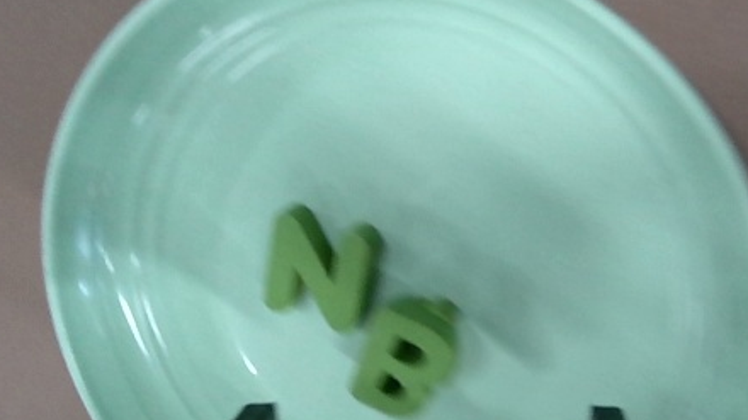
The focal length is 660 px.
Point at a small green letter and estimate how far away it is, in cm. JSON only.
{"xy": [408, 357], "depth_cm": 17.9}
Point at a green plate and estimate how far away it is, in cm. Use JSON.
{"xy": [408, 82], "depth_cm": 17.5}
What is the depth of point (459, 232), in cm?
18.3
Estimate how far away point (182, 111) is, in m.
0.185
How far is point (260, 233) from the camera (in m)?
0.198
